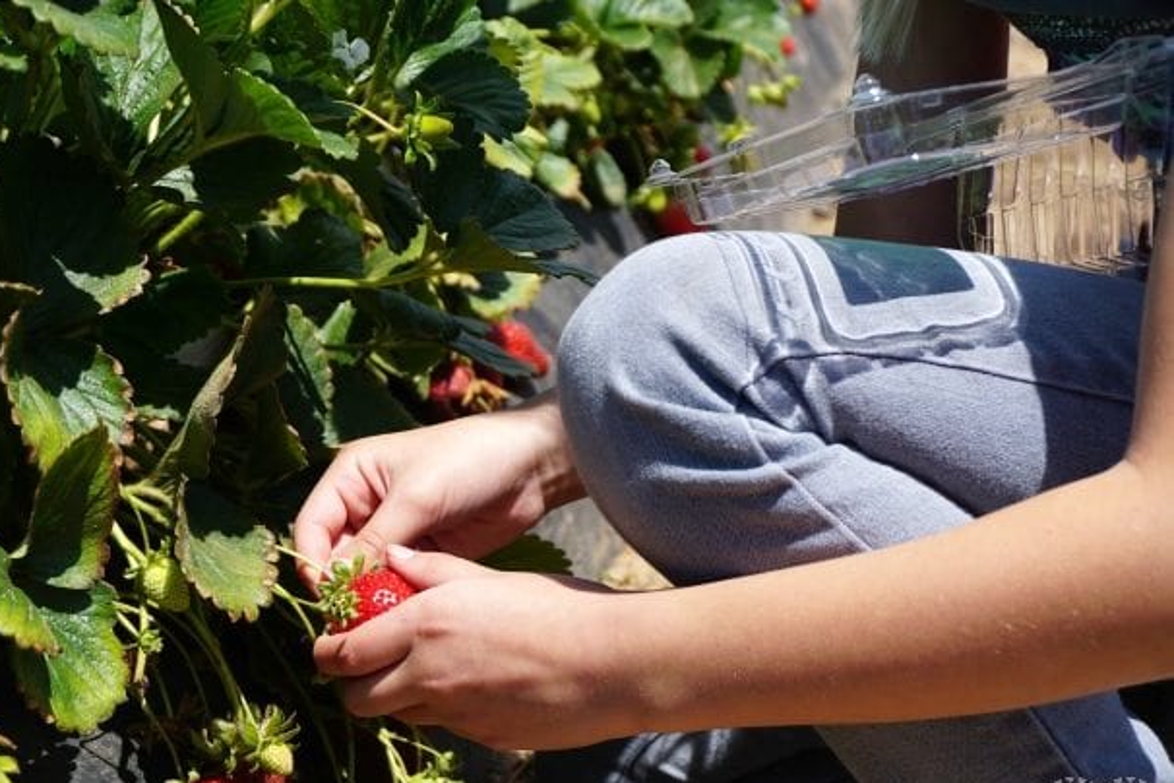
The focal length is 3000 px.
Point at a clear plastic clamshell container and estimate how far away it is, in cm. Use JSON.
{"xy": [983, 142], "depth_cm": 132.6}
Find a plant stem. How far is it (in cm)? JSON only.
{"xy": [345, 280], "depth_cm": 140.8}
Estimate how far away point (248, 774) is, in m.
1.284
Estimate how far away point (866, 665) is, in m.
1.158
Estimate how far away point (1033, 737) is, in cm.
123.2
